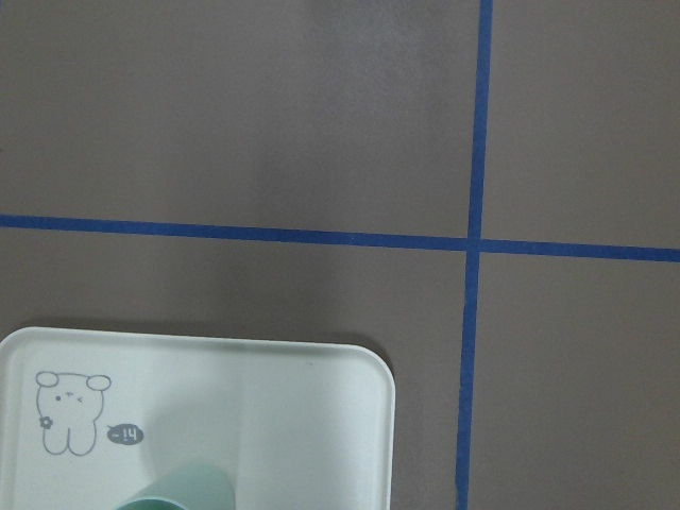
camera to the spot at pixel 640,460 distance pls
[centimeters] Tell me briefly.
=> The depth of the spot at pixel 640,460 is 36.5 cm.
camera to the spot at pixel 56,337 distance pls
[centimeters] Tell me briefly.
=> The depth of the spot at pixel 56,337 is 37.7 cm.
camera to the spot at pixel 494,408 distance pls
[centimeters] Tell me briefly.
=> The depth of the spot at pixel 494,408 is 37.0 cm.
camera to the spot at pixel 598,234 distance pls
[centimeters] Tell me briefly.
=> The depth of the spot at pixel 598,234 is 37.1 cm.
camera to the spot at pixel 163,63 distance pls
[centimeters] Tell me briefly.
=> The depth of the spot at pixel 163,63 is 38.6 cm.
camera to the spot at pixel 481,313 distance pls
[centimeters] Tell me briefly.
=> The depth of the spot at pixel 481,313 is 37.2 cm.
